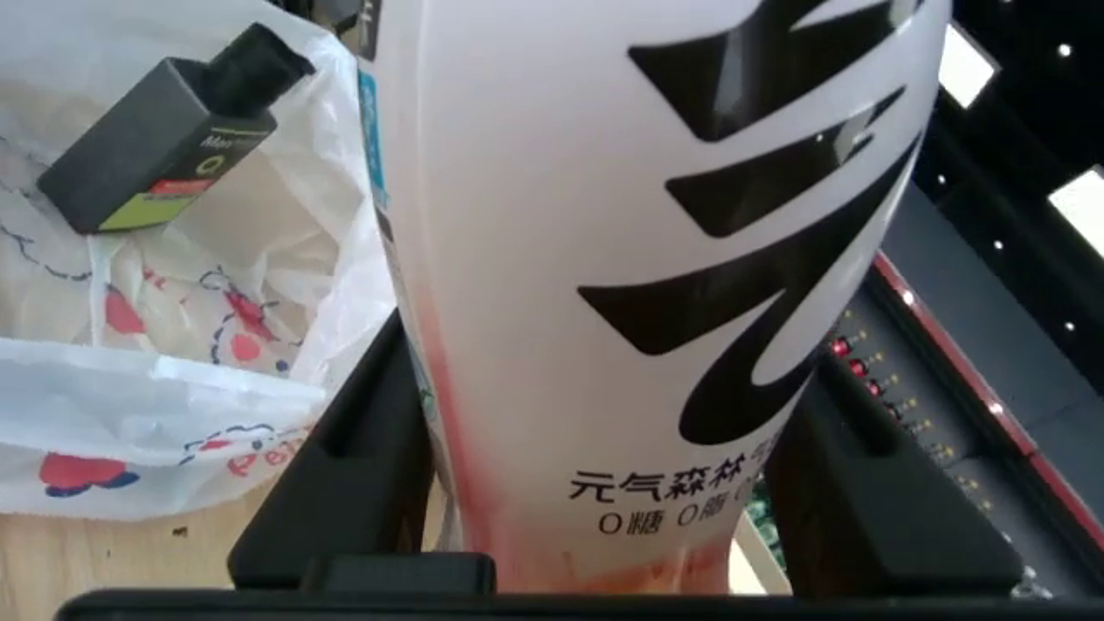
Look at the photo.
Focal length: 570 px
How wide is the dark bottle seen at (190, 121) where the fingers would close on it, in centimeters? roughly 6.6 centimeters
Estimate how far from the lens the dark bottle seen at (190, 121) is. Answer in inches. About 10.8 inches.
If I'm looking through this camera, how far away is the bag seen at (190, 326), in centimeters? That's 32.0 centimeters.
